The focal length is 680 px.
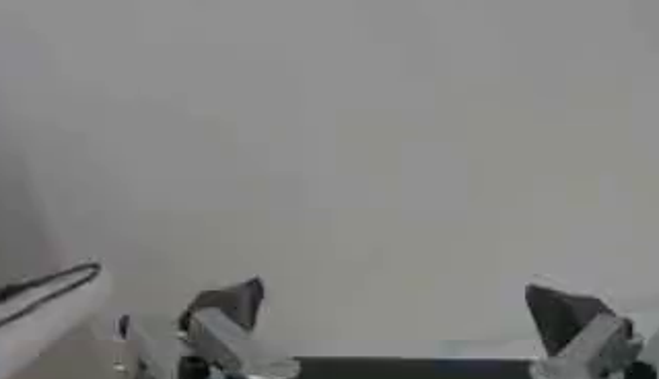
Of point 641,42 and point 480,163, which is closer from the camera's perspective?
point 641,42

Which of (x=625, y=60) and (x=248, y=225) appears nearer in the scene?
(x=625, y=60)

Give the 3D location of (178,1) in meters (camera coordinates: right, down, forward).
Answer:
(-0.166, -0.208, 0.741)

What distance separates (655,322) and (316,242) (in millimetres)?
365

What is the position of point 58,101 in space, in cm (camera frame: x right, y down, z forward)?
(-31.5, -10.4, 80.1)

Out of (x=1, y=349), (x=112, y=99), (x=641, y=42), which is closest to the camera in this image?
(x=1, y=349)

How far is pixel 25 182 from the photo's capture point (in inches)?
32.89

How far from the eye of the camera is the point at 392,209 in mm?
749

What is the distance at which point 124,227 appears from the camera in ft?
2.703

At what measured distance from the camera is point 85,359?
87.6 centimetres

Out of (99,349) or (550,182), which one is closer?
(550,182)

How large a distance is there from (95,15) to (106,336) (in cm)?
38.9

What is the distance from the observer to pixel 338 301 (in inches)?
31.16

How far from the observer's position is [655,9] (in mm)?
632

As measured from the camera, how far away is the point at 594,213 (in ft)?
2.298

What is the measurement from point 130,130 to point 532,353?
50.6 centimetres

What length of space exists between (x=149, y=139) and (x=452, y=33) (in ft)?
1.191

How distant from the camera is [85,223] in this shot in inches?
32.80

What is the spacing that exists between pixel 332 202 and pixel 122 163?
0.826 ft

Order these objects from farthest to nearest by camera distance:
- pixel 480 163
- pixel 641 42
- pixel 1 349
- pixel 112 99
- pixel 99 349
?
1. pixel 99 349
2. pixel 112 99
3. pixel 480 163
4. pixel 641 42
5. pixel 1 349

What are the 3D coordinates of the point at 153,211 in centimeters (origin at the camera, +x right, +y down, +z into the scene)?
(-20.4, 2.3, 81.1)

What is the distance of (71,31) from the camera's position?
0.777 meters

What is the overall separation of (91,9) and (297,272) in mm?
379
